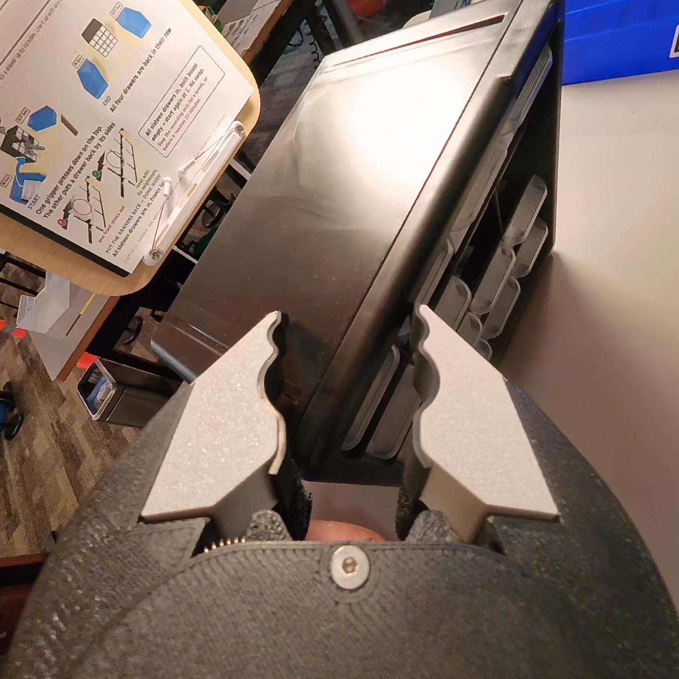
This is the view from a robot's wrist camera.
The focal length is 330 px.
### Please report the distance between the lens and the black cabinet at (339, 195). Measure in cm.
Roughly 17.8 cm.

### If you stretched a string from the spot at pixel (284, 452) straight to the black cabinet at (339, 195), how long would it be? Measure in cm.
Roughly 14.7 cm.

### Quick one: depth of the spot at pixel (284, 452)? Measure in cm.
Roughly 7.3 cm.

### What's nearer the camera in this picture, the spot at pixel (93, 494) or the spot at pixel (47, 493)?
The spot at pixel (93, 494).

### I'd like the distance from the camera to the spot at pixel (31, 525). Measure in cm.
Roughly 229.6 cm.

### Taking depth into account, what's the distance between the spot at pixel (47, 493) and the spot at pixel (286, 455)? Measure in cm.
Roughly 323.7 cm.

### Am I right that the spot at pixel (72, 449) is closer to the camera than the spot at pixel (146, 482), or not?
No.

